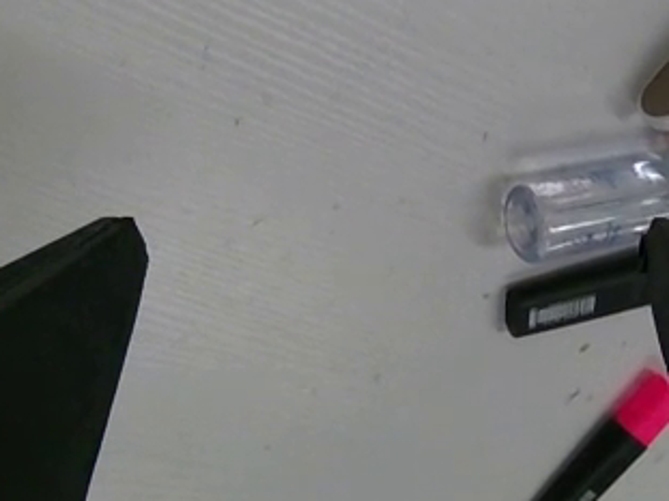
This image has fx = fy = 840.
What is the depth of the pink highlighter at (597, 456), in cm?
41.2
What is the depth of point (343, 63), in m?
0.291
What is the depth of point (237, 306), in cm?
30.8
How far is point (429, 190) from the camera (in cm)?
32.6
